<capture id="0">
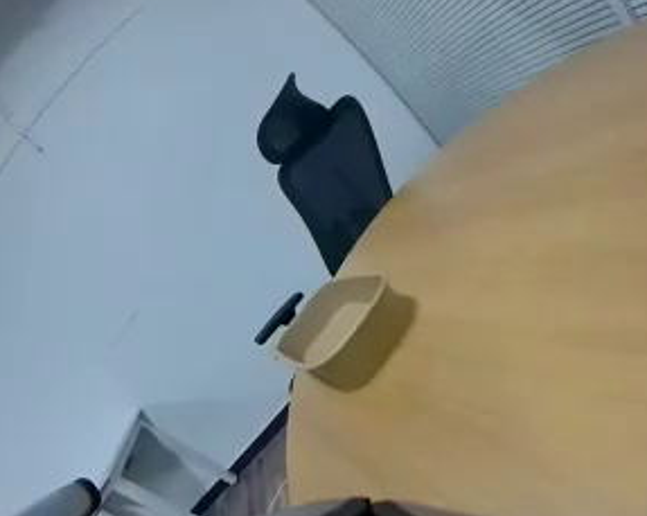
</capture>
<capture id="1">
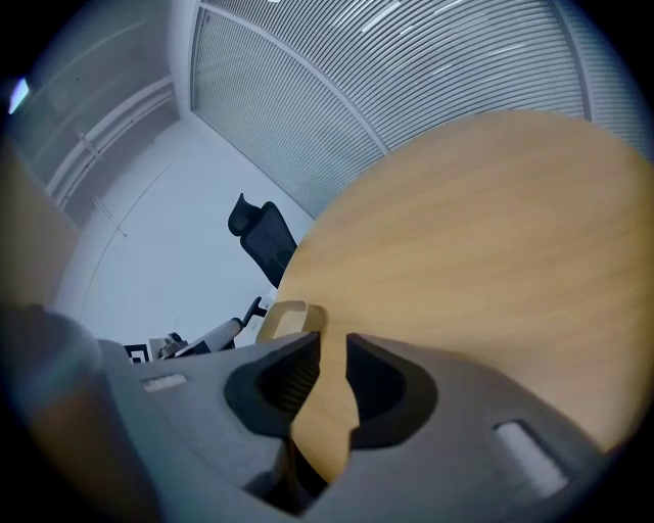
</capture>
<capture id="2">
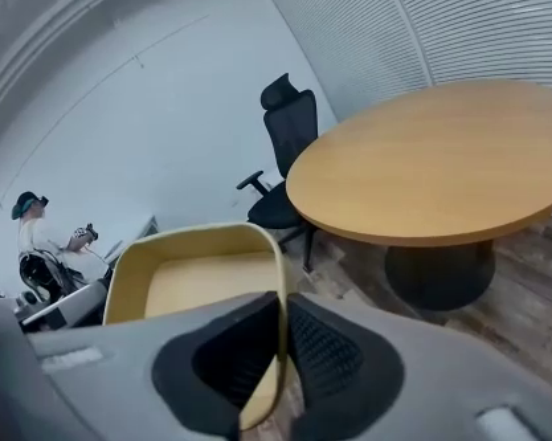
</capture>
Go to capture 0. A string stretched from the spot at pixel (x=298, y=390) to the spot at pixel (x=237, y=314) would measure 5 ft.
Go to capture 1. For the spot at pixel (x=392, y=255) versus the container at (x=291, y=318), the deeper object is the container at (x=291, y=318).
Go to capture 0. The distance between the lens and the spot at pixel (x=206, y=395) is 6 ft.
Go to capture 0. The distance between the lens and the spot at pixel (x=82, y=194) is 6 ft.
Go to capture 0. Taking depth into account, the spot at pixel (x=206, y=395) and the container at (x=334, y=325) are 6 ft apart.
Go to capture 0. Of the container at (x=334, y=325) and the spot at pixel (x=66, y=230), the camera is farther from the spot at pixel (x=66, y=230).
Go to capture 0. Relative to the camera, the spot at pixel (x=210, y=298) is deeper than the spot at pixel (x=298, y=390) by 5 ft.
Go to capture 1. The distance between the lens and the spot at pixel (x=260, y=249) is 4 ft.
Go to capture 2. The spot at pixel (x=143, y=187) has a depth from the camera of 6 ft.
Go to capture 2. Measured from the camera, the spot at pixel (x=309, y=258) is 5 ft away.
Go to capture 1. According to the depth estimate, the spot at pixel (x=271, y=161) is 5 ft from the camera.
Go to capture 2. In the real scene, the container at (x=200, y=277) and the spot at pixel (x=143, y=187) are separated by 7 ft, point to point.
